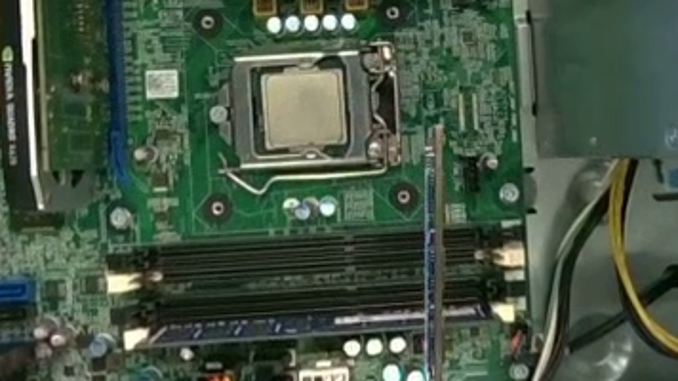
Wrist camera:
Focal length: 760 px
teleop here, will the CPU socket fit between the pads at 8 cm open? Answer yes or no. yes
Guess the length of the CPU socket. 6.9 cm or so.
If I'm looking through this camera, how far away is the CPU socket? 30.1 cm, roughly.
